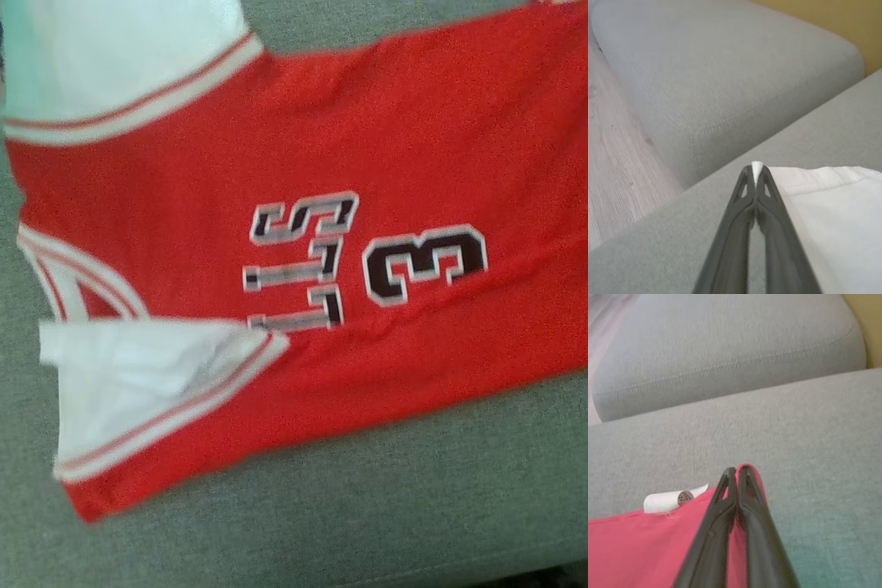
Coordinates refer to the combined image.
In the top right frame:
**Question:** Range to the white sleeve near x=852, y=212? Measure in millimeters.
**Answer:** About 175 millimeters.

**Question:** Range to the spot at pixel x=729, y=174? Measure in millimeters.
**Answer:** About 240 millimeters.

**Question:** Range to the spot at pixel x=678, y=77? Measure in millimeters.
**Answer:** About 425 millimeters.

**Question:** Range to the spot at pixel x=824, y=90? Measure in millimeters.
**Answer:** About 409 millimeters.

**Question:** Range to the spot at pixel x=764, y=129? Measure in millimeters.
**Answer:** About 362 millimeters.

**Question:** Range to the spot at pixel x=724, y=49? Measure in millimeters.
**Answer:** About 471 millimeters.

